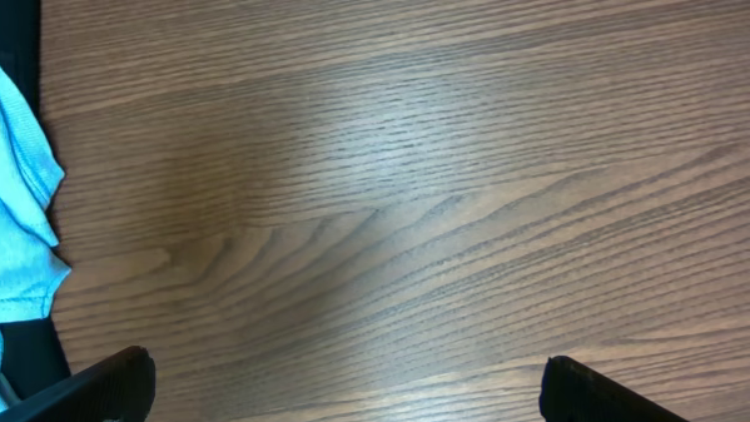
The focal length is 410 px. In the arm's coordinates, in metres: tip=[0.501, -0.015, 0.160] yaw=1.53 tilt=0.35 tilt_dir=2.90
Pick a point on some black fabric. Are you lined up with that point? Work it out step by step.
Black fabric: at (33, 361)
Where the gripper would land: (330, 249)
Gap right in the picture ≈ -0.181 m
Gap up in the picture ≈ -0.068 m
Picture right, in the arm's axes = (cos(yaw), sin(yaw)) = (cos(1.53), sin(1.53)) = (0.041, 0.999)
Picture up, in the arm's axes = (-sin(yaw), cos(yaw)) = (-0.999, 0.041)
Move = gap right × picture right + gap up × picture up = -0.181 × (0.041, 0.999) + (-0.068) × (-0.999, 0.041) = (0.061, -0.184) m
Target = tip + move = (0.501, -0.015) + (0.061, -0.184) = (0.562, -0.199) m
Length of the move = √(0.061² + (-0.184)²) = 0.194 m
Lined up (within 0.02 m)? 0.194 ≥ 0.02, so no
